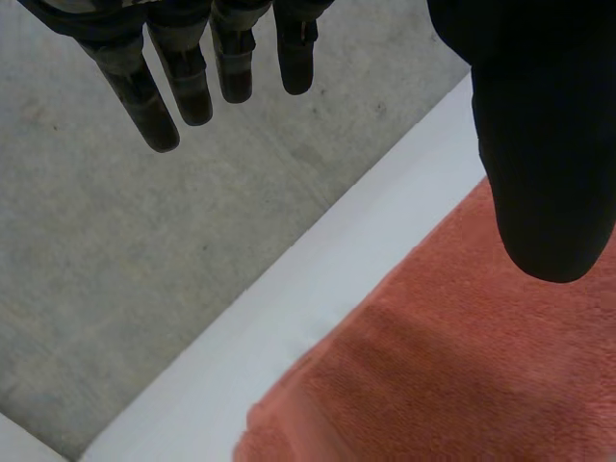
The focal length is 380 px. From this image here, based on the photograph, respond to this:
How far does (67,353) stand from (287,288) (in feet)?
1.143

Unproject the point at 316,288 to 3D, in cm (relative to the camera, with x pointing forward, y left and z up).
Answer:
(45.8, -0.9, -6.5)

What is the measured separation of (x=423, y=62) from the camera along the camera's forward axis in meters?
0.765

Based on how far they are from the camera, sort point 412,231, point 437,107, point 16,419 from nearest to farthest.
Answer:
point 412,231
point 16,419
point 437,107

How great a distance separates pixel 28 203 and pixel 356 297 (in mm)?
486

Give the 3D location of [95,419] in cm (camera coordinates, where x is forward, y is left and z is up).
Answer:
(57.4, 32.7, -28.4)

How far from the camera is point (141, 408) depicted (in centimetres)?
52.3

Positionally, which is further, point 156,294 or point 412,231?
point 156,294

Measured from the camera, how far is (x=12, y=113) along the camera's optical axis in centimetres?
52.5

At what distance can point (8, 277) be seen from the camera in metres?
0.529

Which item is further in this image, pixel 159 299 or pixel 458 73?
pixel 458 73

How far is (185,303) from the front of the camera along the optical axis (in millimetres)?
614

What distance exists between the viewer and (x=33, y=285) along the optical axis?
540mm

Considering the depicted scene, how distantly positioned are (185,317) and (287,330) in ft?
0.874

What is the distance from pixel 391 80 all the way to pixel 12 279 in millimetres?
718

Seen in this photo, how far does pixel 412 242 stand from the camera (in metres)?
0.399

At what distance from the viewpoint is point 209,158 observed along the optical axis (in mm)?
621

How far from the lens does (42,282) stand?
21.41 inches

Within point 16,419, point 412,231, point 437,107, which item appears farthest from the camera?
point 437,107

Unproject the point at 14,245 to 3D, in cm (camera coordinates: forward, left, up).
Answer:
(53.0, 41.7, -1.7)

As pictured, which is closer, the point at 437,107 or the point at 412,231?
the point at 412,231

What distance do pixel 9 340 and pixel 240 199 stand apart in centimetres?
38.9

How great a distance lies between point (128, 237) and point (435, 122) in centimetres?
55.7
